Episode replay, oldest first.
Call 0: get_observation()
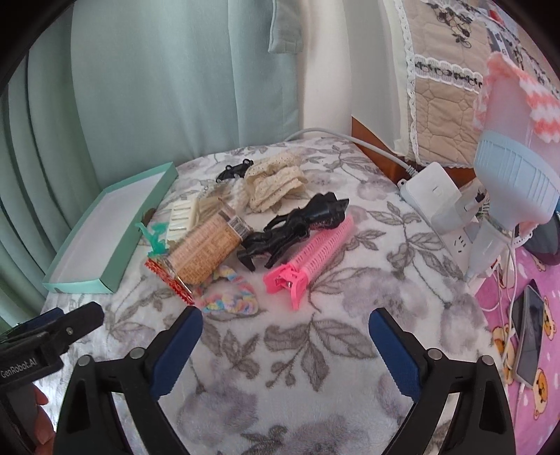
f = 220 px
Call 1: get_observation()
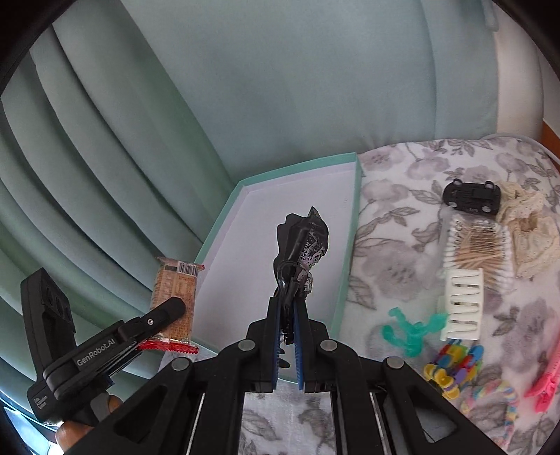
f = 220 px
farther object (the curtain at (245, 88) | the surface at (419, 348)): the curtain at (245, 88)
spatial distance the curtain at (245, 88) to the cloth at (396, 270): 31 centimetres
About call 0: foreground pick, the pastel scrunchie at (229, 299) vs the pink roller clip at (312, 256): the pastel scrunchie
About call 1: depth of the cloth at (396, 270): 19 centimetres
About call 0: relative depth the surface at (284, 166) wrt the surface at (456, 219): 9 centimetres
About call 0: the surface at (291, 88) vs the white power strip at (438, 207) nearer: the white power strip at (438, 207)
